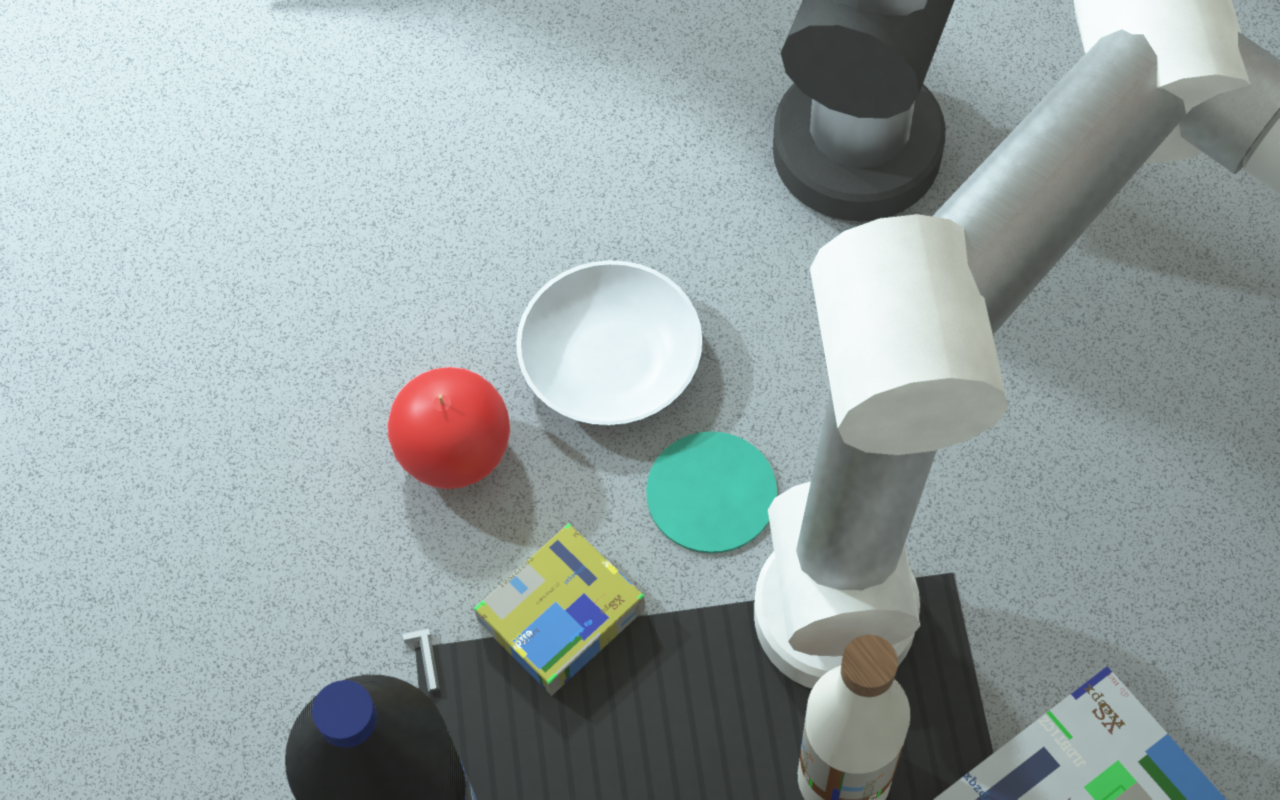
### How far off is the box seen at x=560, y=609 from whoever took this picture in centimetres?
Around 129 cm.

### Okay, the point at x=1076, y=52 versus the hex key seen at x=426, y=655: which one's closer to the camera?
The hex key seen at x=426, y=655.

### Check whether the distance from the camera to the bottle seen at x=854, y=726 exceeds 200 cm. Return a boolean.
False

### Depth estimate for the point at x=283, y=113, please. Report lengths in centimetres.
Around 151 cm.

### How far are the hex key seen at x=426, y=655 and the coaster seen at x=711, y=492 from each other in centimetres?
Around 22 cm.

### Tell me how far into the scene the coaster seen at x=711, y=492 sits, measured from the camera. Report lengths in centimetres.
Around 135 cm.

### How far does the camera sit from the point at x=1230, y=791 in centimetres?
Around 125 cm.

